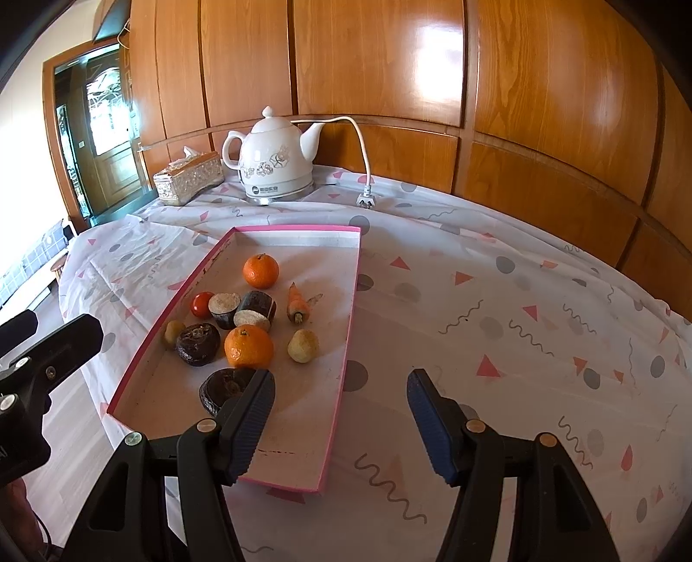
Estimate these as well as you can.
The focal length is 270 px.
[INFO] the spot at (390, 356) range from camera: 231 millimetres
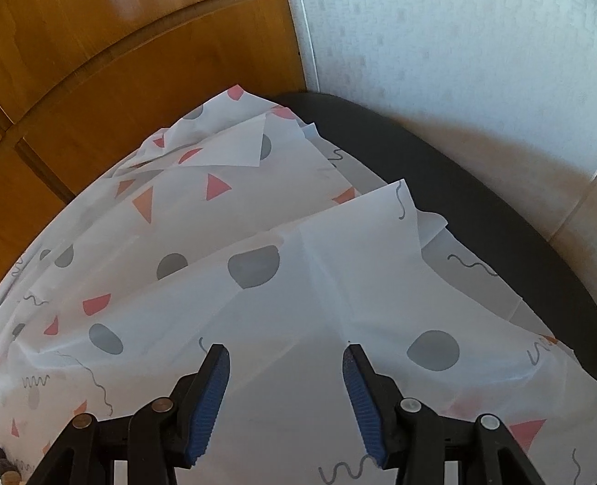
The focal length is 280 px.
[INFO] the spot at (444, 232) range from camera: 210 millimetres
